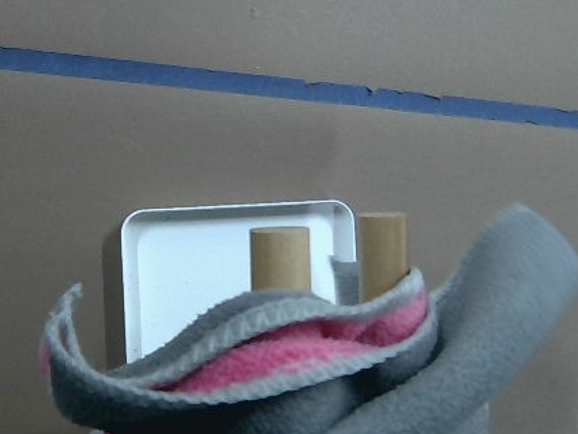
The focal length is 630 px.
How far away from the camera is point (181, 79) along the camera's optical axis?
282mm

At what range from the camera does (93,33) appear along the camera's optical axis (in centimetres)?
27.0

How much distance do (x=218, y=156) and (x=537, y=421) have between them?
21.2 centimetres

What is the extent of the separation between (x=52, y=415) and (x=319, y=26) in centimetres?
21.3

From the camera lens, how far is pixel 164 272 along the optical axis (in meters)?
0.28

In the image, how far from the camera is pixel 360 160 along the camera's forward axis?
30.8 cm

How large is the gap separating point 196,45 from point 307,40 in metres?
0.05

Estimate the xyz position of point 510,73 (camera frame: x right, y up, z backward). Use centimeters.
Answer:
(11.2, 7.3, -32.9)

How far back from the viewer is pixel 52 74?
266 mm

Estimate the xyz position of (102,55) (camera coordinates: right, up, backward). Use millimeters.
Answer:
(-82, 71, -272)

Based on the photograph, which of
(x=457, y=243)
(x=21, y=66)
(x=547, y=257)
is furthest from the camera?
(x=457, y=243)

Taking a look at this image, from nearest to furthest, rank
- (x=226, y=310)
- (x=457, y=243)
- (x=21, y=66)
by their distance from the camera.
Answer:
1. (x=226, y=310)
2. (x=21, y=66)
3. (x=457, y=243)

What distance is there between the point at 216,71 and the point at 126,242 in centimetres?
8.7

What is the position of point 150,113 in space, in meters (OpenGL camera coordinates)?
(-0.062, 0.046, -0.279)

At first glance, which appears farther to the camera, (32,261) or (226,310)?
(32,261)

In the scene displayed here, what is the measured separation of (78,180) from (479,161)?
19.5 centimetres

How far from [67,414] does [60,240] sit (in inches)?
5.17

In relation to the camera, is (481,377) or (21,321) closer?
(481,377)

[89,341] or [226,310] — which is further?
[89,341]

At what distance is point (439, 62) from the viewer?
31.7 centimetres

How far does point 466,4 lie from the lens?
32.1 cm

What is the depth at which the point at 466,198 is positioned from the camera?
0.32m

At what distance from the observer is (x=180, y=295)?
0.928 feet
